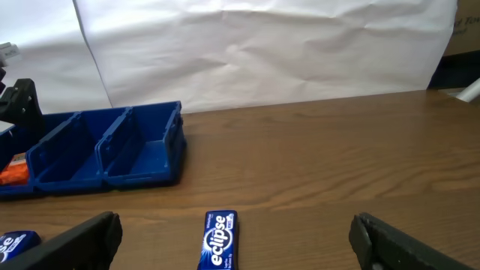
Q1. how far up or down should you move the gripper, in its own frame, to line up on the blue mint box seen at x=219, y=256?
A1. Down 148 millimetres.

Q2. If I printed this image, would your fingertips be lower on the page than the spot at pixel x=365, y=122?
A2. Yes.

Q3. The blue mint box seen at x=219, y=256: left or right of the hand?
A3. Left.

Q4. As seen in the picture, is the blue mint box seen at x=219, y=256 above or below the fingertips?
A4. Below.

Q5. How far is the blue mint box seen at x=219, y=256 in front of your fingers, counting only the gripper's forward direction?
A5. 86 millimetres.

